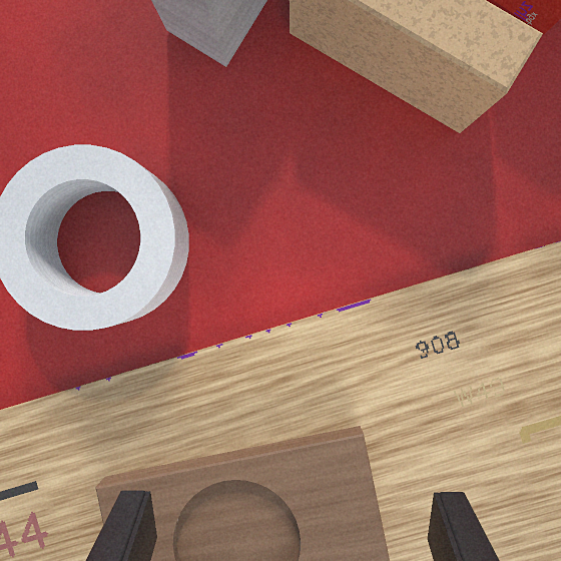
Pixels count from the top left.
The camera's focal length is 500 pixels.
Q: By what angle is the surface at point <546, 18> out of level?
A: About 90 deg.
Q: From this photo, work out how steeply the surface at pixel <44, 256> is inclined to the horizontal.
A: About 90 deg.
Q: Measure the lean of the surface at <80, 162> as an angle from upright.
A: About 90 deg.
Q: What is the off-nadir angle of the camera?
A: About 1 deg.
